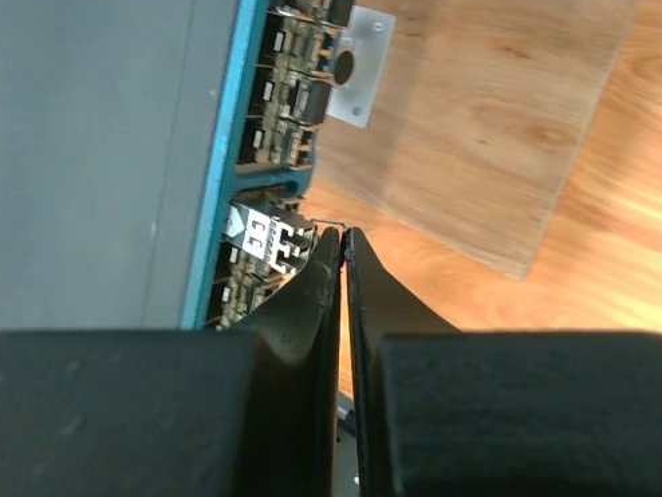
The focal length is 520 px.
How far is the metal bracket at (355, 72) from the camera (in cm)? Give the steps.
Actual span ≈ 10.0 cm
Edge pixels: (342, 119), (374, 10)
Apparent span = sqrt((374 - 342)^2 + (119 - 10)^2) = 114 px
Distance from the camera = focal length * actual span / apparent span = 520 * 10.0 / 114 = 45.6 cm
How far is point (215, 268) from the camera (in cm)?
15.0
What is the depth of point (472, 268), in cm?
43.8
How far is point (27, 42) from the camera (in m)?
0.186
